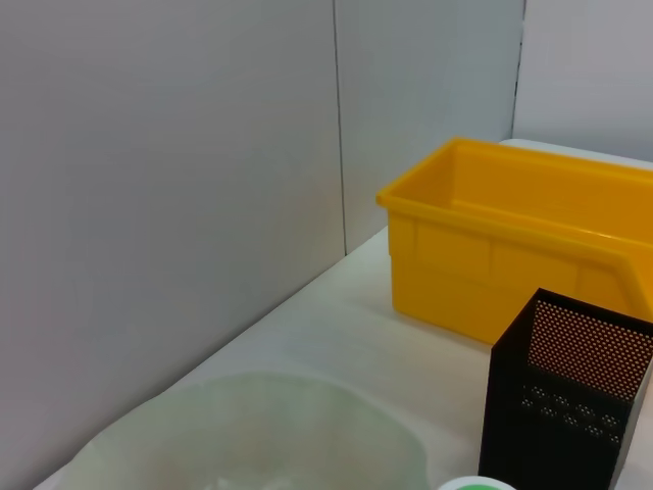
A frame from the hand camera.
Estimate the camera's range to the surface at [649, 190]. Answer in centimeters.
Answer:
The depth is 49.1 cm.
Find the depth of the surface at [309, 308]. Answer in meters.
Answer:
0.562 m from the camera.
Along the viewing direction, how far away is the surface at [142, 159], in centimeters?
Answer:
I'd estimate 40.9 cm.
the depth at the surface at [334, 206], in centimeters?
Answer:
Around 59.5 cm.
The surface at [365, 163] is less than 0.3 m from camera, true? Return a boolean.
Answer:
false
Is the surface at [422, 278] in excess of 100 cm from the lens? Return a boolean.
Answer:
false
